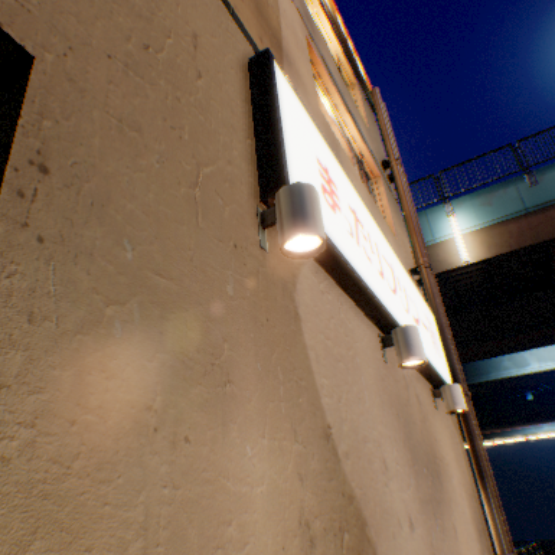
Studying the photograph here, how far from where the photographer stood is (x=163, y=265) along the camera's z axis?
1971 millimetres

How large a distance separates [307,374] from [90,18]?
2.32 m

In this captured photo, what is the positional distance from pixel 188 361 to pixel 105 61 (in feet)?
4.60

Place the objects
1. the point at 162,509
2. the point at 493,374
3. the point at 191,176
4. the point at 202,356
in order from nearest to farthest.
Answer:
the point at 162,509 < the point at 202,356 < the point at 191,176 < the point at 493,374

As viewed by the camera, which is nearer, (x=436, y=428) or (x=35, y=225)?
(x=35, y=225)

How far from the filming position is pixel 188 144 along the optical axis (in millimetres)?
2542

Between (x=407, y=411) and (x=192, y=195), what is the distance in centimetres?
408

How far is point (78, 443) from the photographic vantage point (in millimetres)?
1299

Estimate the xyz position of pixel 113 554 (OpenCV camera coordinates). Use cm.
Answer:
(-48, 81, 129)

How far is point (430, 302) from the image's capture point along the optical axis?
29.5 feet

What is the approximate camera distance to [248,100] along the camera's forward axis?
12.3 feet

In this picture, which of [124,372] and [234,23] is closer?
[124,372]

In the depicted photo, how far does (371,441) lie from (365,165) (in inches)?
271

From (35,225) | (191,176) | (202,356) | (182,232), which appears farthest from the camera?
(191,176)

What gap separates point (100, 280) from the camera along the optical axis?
1.59 metres

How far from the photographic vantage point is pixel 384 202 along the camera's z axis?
9754mm

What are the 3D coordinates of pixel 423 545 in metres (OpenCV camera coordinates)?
(1.32, 2.46, 4.27)

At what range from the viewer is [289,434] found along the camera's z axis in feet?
8.35

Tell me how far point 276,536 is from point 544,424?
127 feet

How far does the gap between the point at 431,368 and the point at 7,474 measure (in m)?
6.21

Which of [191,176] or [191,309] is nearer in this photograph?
[191,309]

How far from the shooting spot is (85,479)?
50.5 inches

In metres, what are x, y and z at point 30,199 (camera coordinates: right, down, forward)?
(-0.79, -0.25, 1.43)
